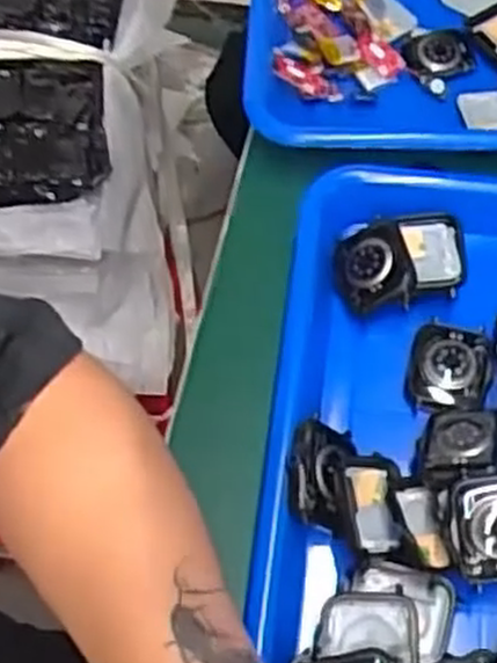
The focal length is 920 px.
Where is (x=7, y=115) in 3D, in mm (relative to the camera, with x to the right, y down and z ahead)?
(-157, -141, 622)

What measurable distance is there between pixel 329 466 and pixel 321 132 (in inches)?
7.18

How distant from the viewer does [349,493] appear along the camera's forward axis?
0.38 metres

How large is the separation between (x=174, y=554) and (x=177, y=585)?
0.053 ft

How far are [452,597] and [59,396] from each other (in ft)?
0.59

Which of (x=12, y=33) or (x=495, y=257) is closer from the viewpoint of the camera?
(x=495, y=257)

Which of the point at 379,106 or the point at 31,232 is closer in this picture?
the point at 379,106

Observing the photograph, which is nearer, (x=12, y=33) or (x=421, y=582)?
(x=421, y=582)

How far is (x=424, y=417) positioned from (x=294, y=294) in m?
0.10

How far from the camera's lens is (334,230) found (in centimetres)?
46.0

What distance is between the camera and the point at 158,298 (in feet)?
2.42

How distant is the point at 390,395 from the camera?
46.2 centimetres

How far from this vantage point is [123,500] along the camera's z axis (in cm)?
34.9

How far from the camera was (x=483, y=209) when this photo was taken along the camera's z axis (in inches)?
17.93

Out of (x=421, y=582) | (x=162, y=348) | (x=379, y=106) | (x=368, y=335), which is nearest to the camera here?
(x=421, y=582)

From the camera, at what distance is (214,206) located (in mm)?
1425

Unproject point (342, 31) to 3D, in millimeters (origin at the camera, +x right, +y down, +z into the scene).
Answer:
(54, -171, 528)

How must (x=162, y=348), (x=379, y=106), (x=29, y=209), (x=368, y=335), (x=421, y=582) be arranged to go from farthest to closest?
1. (x=162, y=348)
2. (x=29, y=209)
3. (x=379, y=106)
4. (x=368, y=335)
5. (x=421, y=582)

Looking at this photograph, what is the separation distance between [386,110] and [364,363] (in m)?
0.15

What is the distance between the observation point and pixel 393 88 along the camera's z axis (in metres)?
0.51

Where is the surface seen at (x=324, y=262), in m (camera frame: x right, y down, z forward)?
(0.039, -0.035, 0.463)

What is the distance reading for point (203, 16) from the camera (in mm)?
1451

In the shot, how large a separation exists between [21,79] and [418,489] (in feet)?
1.37
